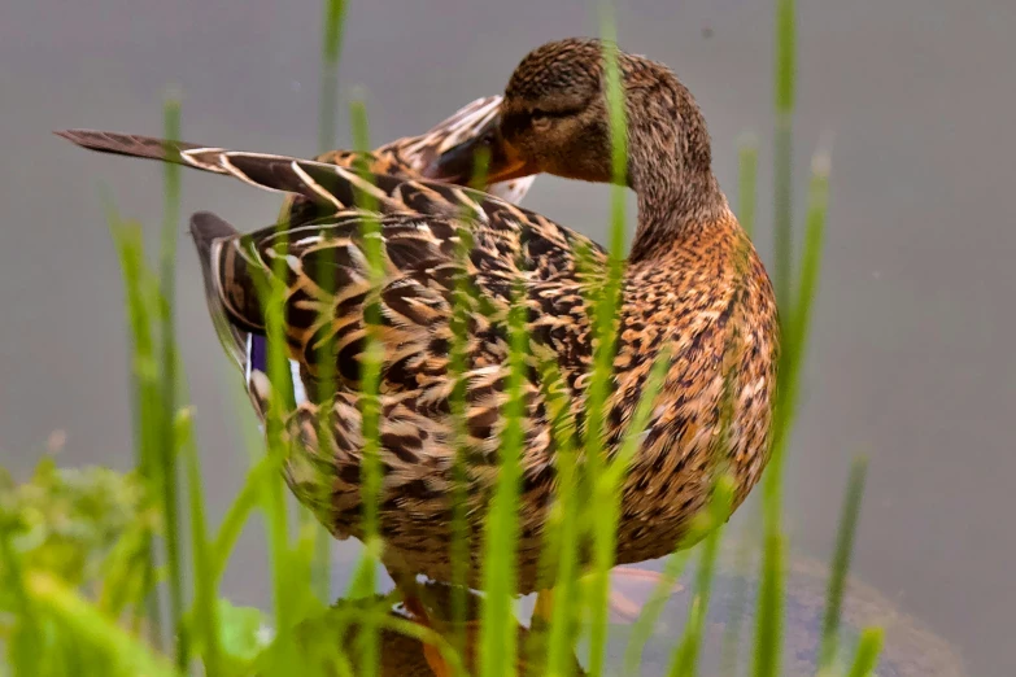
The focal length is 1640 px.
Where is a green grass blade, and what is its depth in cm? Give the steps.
Position in the image: (606, 349)
Endpoints: (596, 676), (611, 12)
Size in pixels = sqrt((611 - 596)**2 + (676 - 12)**2) = 664 px
Physical size ~ 26.0 cm
Distance = focal length * physical size / size in pixels = 1640 * 26.0 / 664 = 64.2 cm
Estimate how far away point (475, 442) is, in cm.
85.9
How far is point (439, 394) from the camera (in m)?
0.89
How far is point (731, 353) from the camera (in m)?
0.88
